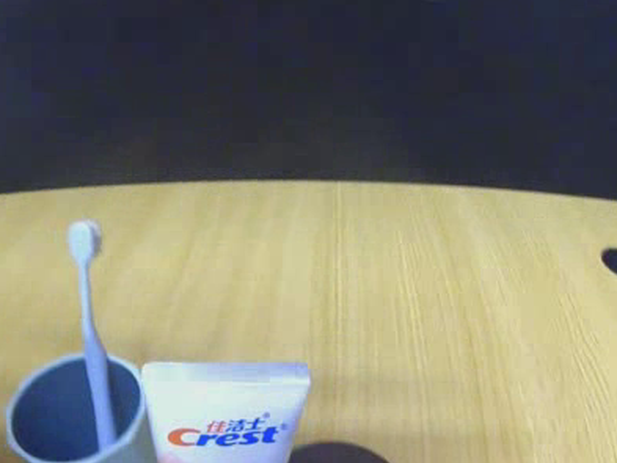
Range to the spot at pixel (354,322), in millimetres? approx. 430 mm
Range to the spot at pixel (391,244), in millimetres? approx. 525 mm
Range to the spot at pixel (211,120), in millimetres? approx. 574 mm
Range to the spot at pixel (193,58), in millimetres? approx. 516 mm
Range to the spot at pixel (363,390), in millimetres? approx. 365 mm
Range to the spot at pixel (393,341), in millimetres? approx. 409 mm
